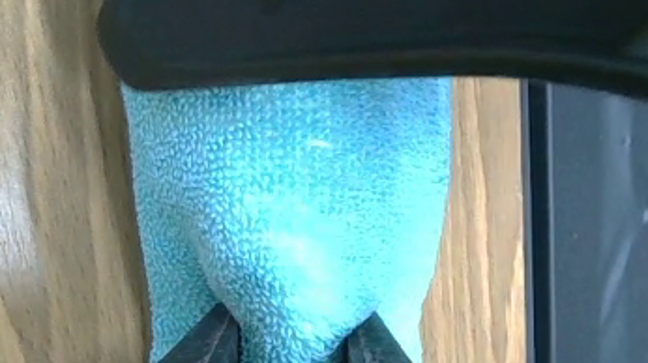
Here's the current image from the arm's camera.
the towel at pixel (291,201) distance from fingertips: 4.3 centimetres
